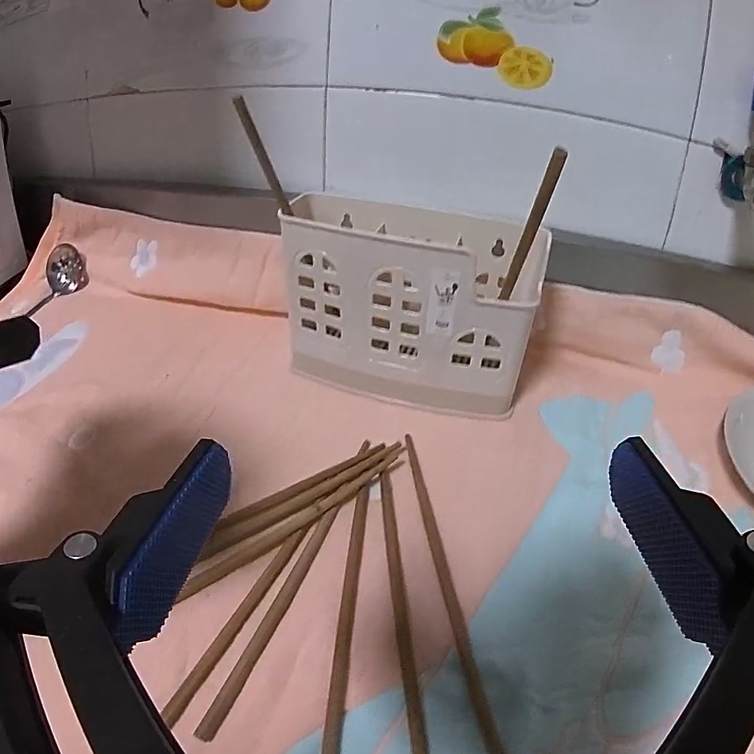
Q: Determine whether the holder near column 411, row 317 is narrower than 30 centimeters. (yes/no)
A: yes
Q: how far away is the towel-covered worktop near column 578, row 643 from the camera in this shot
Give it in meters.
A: 0.217 meters
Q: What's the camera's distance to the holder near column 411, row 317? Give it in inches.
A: 13.6 inches
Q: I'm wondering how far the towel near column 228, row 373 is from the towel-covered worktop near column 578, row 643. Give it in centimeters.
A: 34.0 centimeters
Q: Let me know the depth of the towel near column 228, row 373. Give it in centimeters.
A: 40.1 centimeters
